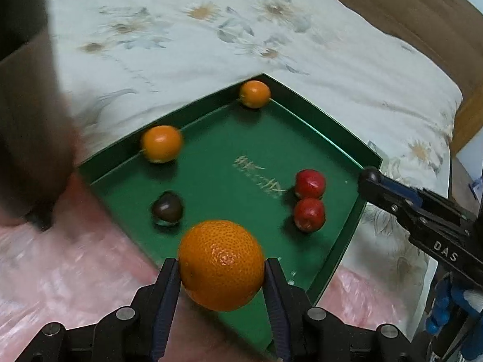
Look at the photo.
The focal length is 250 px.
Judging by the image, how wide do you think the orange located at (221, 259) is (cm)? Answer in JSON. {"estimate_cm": 3.8}
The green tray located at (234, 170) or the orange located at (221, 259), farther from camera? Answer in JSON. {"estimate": "green tray"}
